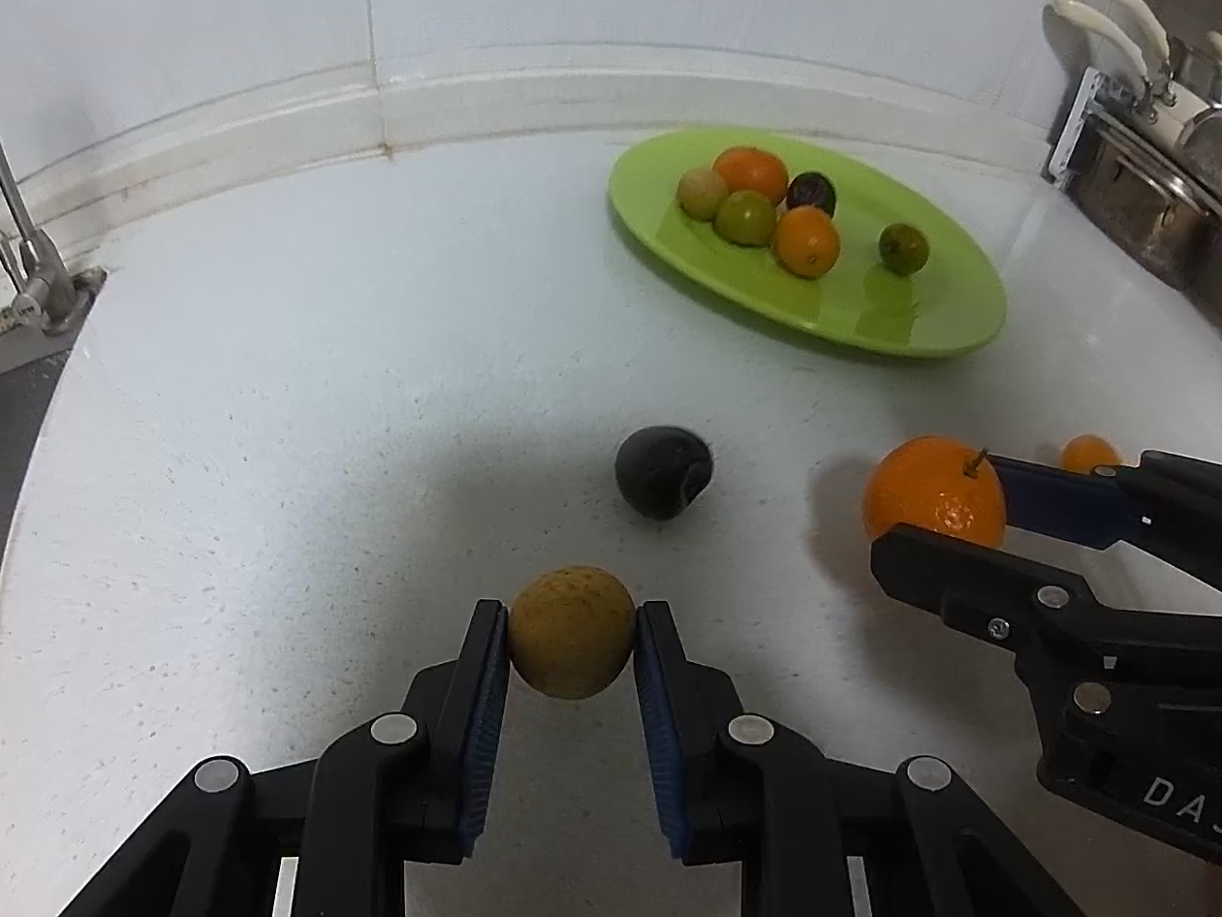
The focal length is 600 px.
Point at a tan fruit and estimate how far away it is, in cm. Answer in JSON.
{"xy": [569, 624], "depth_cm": 10.5}
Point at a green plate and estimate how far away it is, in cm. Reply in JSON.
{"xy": [946, 309], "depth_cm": 24.0}
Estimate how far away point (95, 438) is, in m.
0.185
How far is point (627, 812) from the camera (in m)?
0.124
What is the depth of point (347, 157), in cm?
32.7
